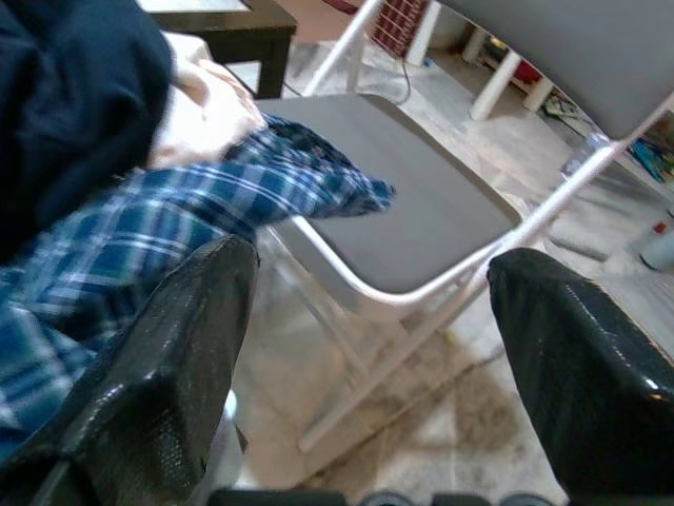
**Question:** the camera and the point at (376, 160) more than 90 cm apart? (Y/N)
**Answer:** N.

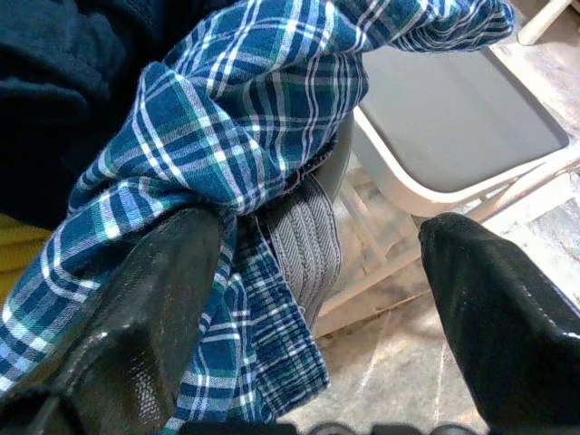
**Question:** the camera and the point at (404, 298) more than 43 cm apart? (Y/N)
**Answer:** Y.

